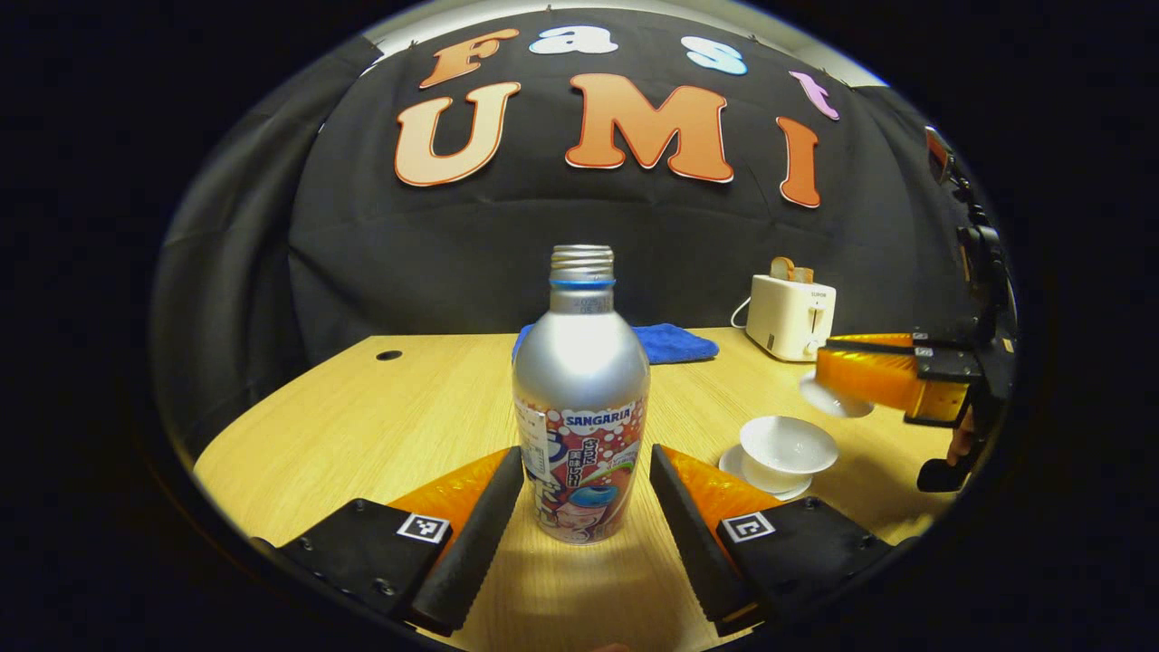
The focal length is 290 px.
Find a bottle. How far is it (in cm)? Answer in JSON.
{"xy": [581, 377], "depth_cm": 10.0}
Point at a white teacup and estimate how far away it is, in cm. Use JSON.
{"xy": [790, 449], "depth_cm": 15.5}
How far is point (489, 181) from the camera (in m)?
0.465
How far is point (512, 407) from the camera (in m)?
0.309
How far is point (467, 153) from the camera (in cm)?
44.2
